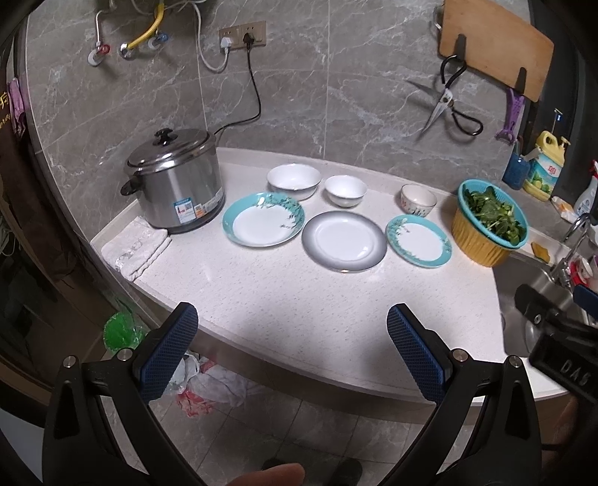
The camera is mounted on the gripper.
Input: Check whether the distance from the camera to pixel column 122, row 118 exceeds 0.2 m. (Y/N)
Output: Y
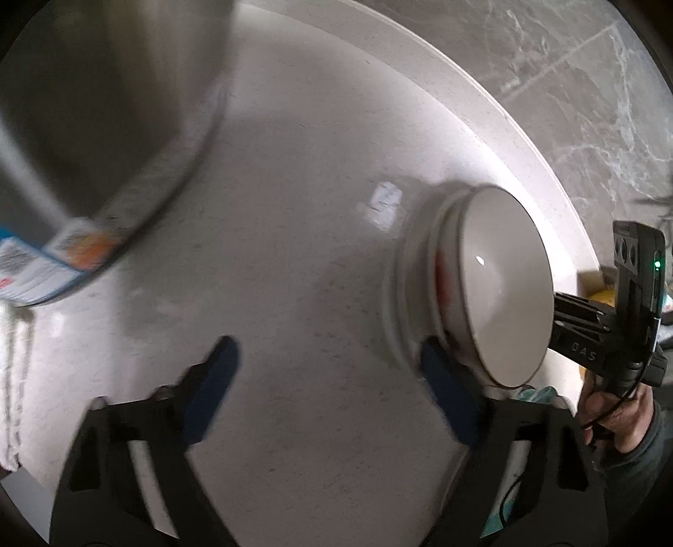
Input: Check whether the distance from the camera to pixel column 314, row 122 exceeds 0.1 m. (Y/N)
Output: Y
